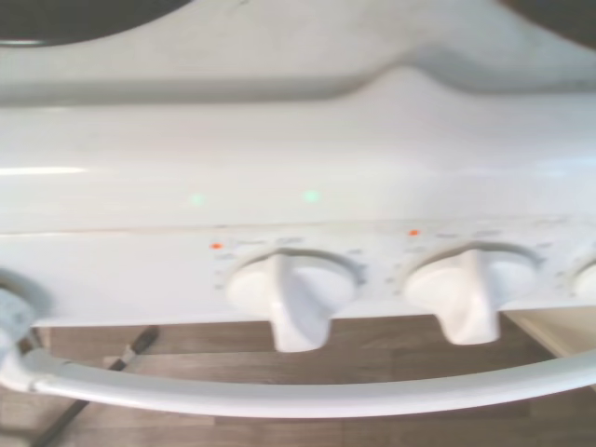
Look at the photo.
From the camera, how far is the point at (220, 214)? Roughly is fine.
Its depth is about 180 mm.
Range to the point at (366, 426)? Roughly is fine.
1123 mm.
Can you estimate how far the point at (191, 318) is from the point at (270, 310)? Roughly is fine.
It's about 71 mm.
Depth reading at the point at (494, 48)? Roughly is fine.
Somewhere near 180 mm.
